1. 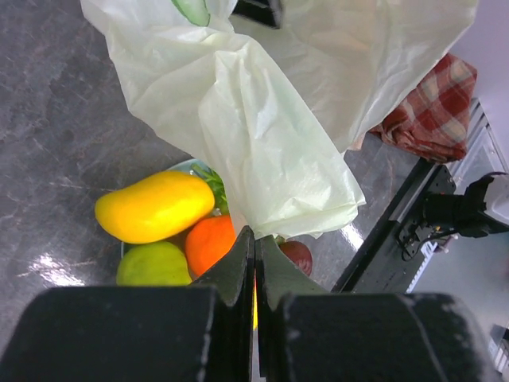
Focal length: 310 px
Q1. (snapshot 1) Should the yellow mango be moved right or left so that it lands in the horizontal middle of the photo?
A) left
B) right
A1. B)

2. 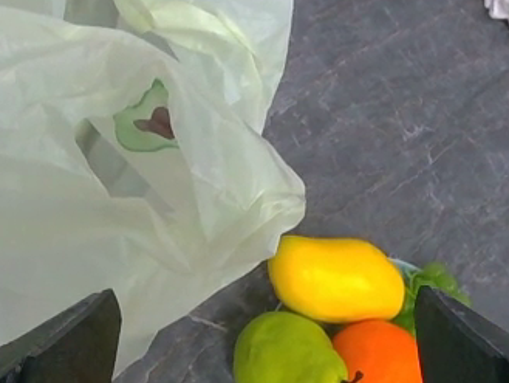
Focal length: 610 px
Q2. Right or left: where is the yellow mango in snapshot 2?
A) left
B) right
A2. B)

